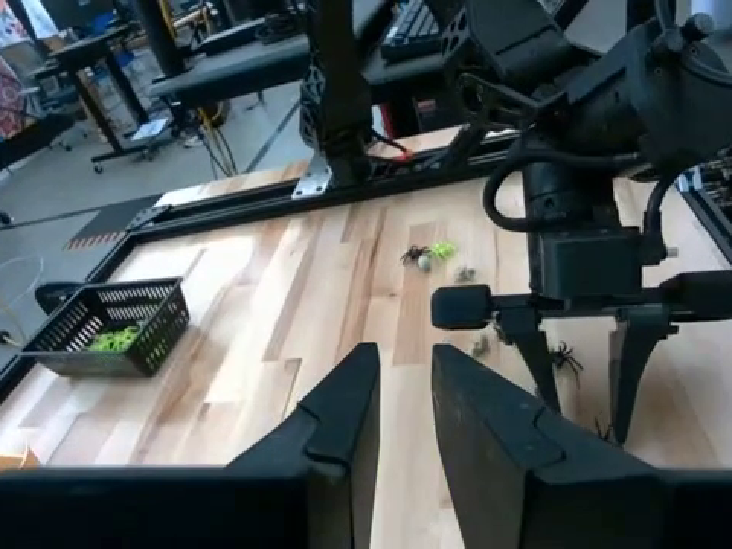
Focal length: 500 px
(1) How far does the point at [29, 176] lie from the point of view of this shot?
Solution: Somewhere near 498.7 centimetres.
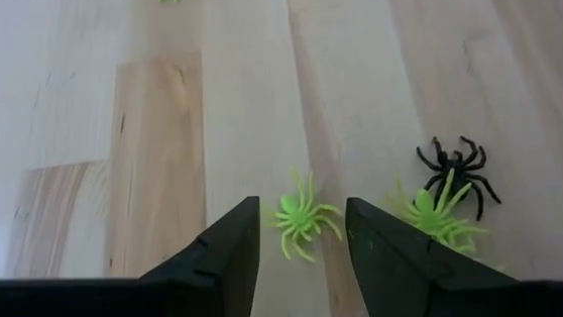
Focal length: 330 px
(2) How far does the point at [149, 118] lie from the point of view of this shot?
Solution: Somewhere near 14.6 centimetres.
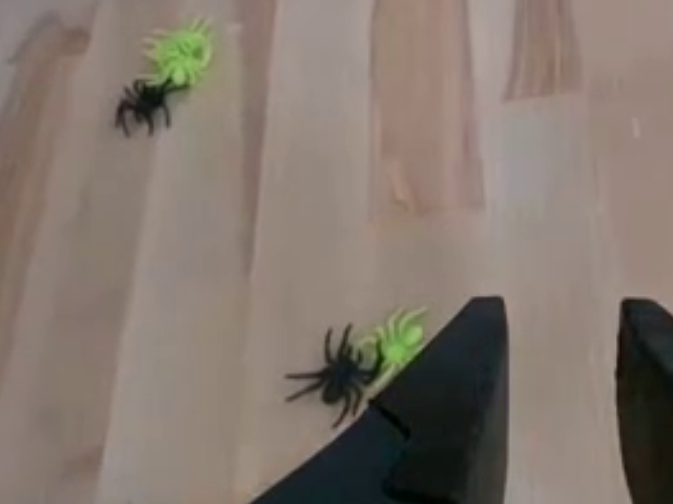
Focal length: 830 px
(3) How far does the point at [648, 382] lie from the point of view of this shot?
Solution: Somewhere near 8.6 centimetres.
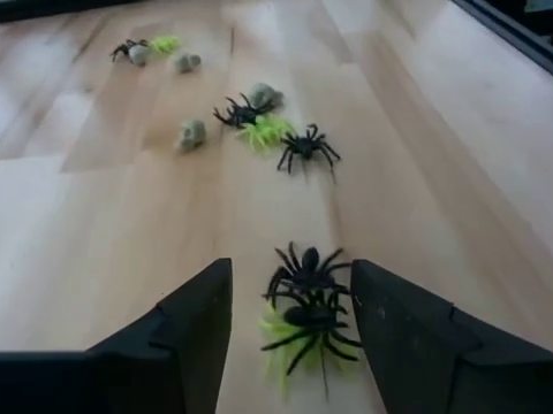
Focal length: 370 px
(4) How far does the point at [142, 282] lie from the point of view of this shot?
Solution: Somewhere near 13.7 centimetres.
